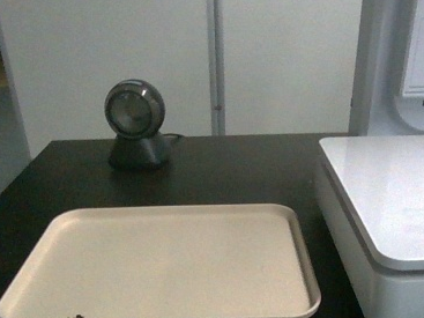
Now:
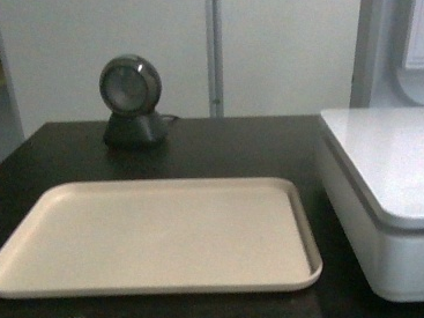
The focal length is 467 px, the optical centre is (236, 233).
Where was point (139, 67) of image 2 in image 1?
[143, 92]
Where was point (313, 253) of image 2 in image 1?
[312, 285]
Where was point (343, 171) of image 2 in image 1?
[341, 205]
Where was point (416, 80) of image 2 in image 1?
[413, 106]
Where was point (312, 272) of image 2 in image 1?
[311, 304]
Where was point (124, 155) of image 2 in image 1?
[128, 177]
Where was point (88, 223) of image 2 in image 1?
[95, 251]
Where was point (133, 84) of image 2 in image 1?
[137, 108]
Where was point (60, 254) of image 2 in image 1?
[70, 284]
